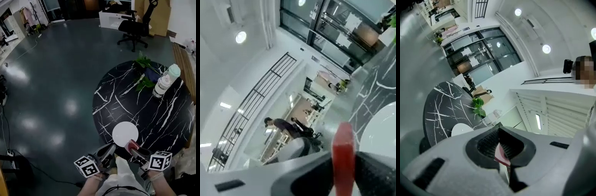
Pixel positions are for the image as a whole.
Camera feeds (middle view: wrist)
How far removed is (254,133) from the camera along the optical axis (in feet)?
15.789

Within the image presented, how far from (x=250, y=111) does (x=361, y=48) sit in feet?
17.711

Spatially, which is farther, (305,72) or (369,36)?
(305,72)

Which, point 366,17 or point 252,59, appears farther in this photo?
point 252,59

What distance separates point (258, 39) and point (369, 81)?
6177mm

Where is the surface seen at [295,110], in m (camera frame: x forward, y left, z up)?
(6.027, 0.165, -0.685)

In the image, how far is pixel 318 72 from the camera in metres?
5.163

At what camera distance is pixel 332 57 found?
461.8 centimetres

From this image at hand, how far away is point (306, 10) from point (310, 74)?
3.144 meters

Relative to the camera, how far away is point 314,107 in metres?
5.650

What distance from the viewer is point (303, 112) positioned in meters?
5.919

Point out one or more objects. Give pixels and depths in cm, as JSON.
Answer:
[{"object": "meat", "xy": [343, 157], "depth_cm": 7.3}, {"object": "plate", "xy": [394, 128], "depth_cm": 13.3}]

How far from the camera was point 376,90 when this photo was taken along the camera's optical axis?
29.3cm

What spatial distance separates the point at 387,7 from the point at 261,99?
578.3 centimetres

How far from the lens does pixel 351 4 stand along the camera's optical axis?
230.4cm

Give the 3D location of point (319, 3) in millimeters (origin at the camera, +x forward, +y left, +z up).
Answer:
(2945, -425, 3174)

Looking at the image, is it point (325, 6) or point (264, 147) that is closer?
point (325, 6)

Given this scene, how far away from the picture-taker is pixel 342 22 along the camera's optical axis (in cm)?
302.1
